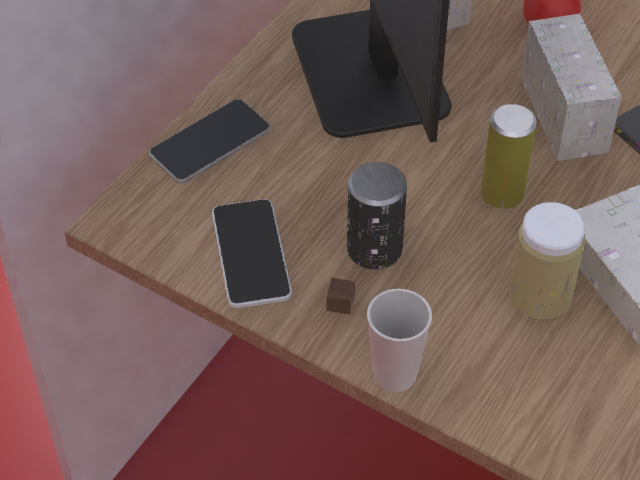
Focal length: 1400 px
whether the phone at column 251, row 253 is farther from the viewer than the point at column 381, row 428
no

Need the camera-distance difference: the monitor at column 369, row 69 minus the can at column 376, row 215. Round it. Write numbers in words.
twenty-eight centimetres

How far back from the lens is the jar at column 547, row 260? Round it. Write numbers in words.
one hundred fifty centimetres

